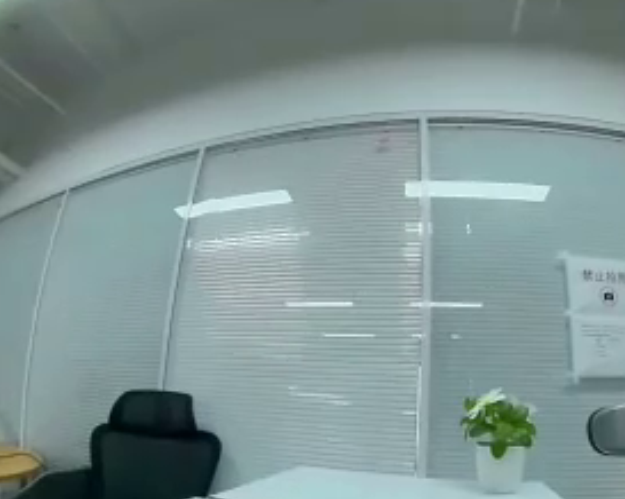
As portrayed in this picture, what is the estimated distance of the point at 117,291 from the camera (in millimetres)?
1731

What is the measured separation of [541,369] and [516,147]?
39.63 inches

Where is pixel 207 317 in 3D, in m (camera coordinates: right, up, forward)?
(-0.467, -0.280, 1.502)

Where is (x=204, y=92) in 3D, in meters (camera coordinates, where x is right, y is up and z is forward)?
(-0.656, 0.974, 2.168)

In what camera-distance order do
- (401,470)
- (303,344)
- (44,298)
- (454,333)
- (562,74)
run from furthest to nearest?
(44,298) > (562,74) > (303,344) > (454,333) > (401,470)

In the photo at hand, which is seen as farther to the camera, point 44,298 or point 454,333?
point 44,298

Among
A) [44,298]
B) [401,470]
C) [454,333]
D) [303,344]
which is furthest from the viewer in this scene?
[44,298]

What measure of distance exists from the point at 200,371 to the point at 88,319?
81.9cm

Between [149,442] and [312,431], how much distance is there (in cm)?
64.6

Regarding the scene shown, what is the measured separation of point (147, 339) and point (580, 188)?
2.07m

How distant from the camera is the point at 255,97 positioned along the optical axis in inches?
79.24

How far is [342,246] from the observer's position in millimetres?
1464

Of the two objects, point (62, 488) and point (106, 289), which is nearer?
point (62, 488)

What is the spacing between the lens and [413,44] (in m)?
1.91

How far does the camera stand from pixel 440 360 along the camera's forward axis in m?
1.15

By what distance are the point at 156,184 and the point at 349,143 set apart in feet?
3.48

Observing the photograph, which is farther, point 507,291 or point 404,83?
point 404,83

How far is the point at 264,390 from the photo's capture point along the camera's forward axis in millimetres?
1288

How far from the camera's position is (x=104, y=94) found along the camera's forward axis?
2.58m

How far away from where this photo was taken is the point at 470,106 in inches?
64.08

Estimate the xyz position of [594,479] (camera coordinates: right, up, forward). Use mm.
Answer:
(1011, -759, 797)

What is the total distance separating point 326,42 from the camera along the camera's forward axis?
6.837ft

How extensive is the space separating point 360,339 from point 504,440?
3.015 ft
